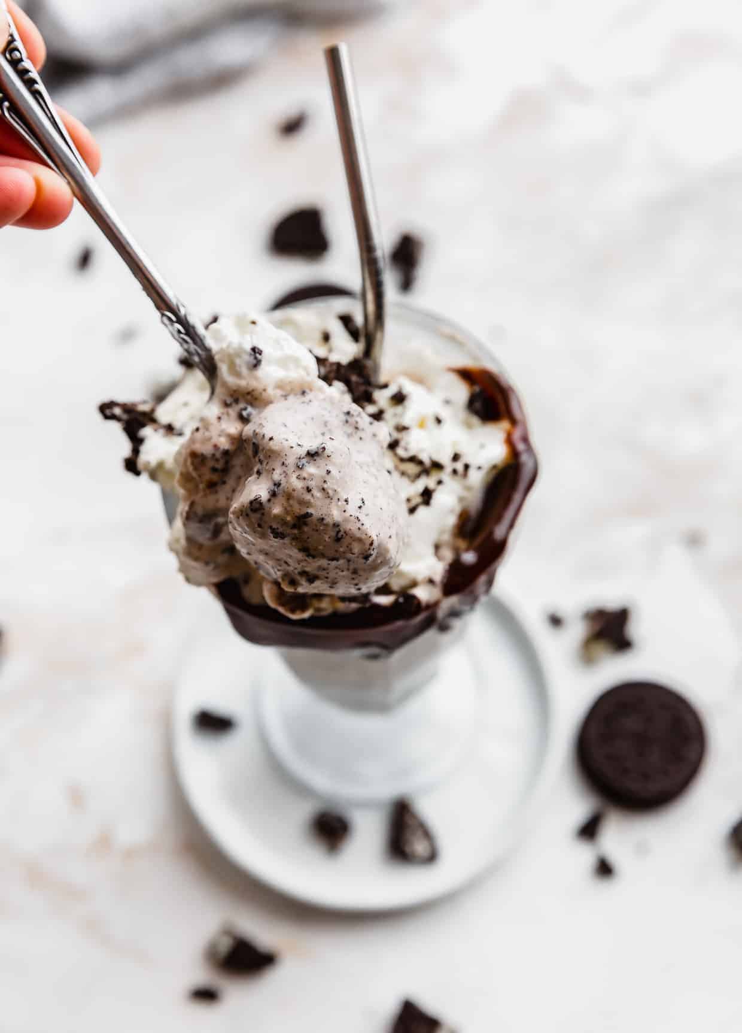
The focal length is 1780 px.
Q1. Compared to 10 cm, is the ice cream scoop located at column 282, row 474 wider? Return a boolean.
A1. false

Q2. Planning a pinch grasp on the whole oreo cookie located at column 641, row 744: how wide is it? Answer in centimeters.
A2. 4.4 cm

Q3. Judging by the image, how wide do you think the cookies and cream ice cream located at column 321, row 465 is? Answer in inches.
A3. 3.7 in

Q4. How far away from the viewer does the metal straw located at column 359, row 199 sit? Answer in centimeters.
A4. 50.2 cm

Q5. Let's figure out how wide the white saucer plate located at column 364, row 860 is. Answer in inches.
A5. 5.0 in

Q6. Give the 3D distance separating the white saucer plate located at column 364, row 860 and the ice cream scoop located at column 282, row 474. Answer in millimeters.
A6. 211 mm

